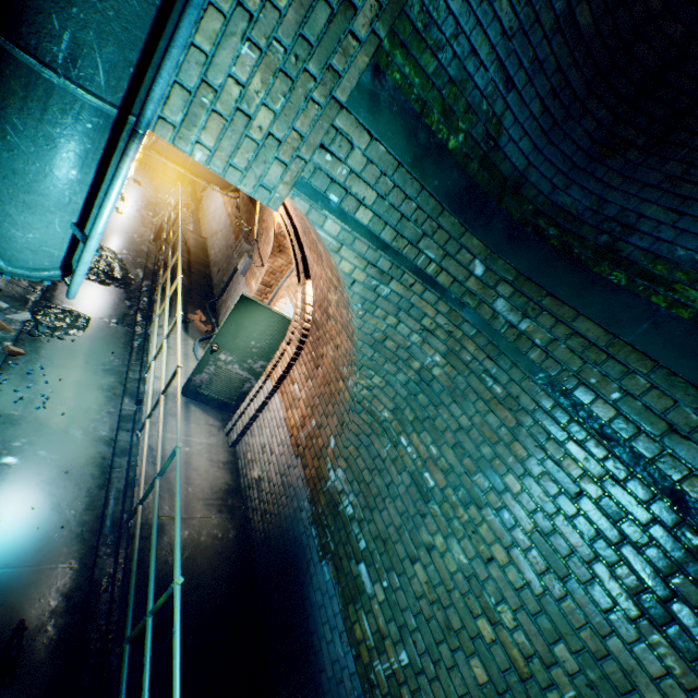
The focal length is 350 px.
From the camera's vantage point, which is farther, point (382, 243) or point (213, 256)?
point (213, 256)

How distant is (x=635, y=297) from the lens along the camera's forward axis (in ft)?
7.34

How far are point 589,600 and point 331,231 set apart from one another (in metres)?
2.73

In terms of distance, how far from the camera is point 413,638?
259 cm

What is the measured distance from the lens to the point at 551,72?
2318 mm

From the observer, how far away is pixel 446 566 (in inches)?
102

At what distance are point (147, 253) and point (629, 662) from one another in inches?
497

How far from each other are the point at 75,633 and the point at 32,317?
520cm

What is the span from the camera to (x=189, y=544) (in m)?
4.05

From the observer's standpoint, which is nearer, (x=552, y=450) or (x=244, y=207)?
(x=552, y=450)

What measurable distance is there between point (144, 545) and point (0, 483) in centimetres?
212

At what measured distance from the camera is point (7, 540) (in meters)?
3.88

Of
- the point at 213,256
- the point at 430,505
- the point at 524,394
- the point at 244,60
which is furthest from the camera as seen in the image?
the point at 213,256

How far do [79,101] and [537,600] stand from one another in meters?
3.29

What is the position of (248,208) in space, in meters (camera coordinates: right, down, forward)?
(-2.60, -3.61, 9.00)

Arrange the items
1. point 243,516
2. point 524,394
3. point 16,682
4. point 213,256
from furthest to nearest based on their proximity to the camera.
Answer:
point 213,256 → point 243,516 → point 16,682 → point 524,394

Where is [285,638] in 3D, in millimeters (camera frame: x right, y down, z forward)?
(-646, 2931, 3533)

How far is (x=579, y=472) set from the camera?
2.17 m

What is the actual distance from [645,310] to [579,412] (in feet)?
2.46

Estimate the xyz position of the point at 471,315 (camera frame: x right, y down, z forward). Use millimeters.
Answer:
(1049, -284, 2982)

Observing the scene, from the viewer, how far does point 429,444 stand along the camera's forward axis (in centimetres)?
303

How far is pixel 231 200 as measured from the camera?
10969mm

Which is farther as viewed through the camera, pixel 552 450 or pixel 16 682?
pixel 16 682
